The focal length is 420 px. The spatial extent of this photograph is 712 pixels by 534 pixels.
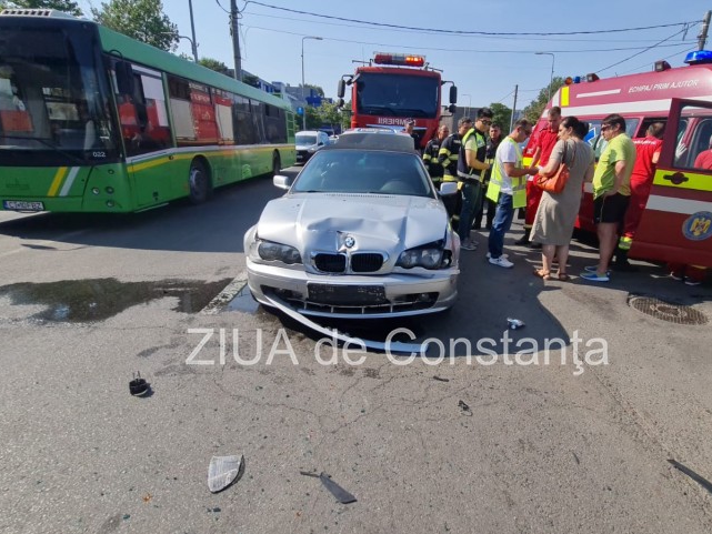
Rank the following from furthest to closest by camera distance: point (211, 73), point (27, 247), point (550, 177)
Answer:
point (211, 73) > point (27, 247) > point (550, 177)

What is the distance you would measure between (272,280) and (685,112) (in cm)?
481

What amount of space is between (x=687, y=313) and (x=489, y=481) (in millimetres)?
3506

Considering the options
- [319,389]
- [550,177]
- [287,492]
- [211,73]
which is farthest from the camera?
[211,73]

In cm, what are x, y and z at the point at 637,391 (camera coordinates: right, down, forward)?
(203, 90, 285)

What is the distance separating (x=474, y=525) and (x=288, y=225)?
2.53 meters

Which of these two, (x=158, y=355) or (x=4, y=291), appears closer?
(x=158, y=355)

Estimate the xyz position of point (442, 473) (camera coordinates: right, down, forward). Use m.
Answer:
(0.46, 1.07, 2.15)

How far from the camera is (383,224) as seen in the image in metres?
3.49

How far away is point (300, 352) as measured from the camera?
3.34 meters

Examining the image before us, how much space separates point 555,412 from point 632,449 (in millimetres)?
457

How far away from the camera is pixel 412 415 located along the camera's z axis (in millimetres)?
2598

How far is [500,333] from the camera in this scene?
365 cm

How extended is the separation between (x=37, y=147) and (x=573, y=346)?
754 cm

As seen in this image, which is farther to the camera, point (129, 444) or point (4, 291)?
point (4, 291)

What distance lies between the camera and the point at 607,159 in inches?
181

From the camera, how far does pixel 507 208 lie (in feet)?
17.3

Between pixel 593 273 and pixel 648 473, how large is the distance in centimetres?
352

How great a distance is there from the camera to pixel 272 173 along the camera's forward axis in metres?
15.5

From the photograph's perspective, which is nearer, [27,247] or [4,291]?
[4,291]

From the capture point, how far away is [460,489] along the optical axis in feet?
6.73

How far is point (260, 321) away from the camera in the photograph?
12.7ft

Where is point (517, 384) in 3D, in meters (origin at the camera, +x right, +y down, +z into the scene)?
(1.16, 0.84, 2.91)
